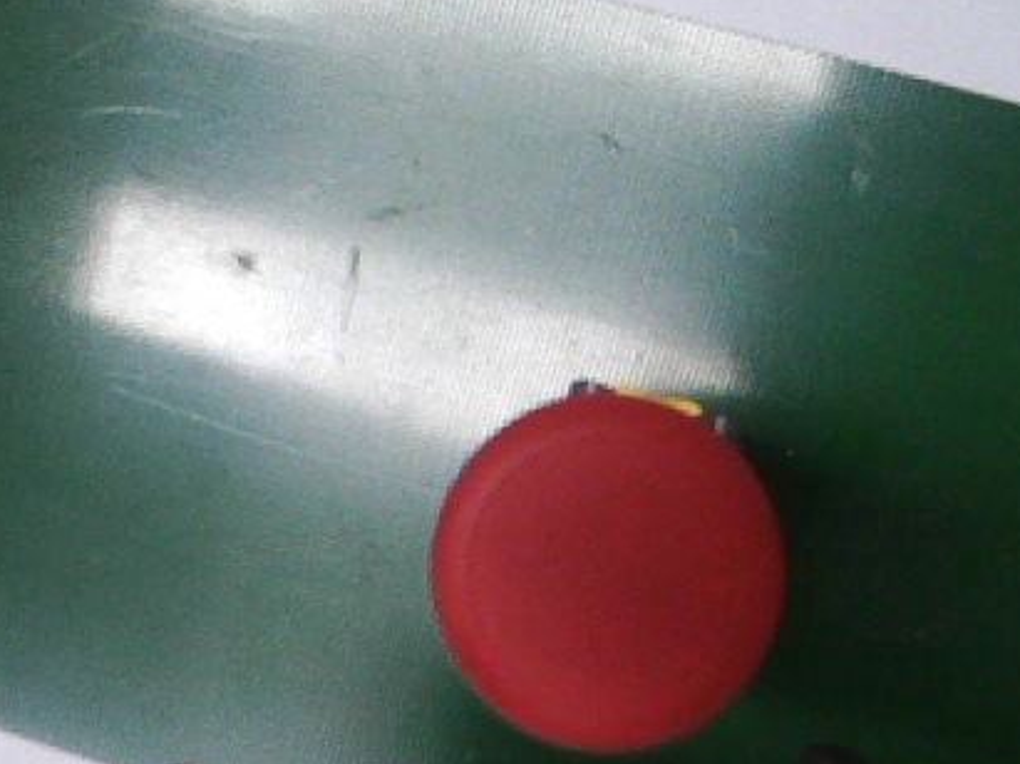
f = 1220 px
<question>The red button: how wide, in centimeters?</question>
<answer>4.0</answer>
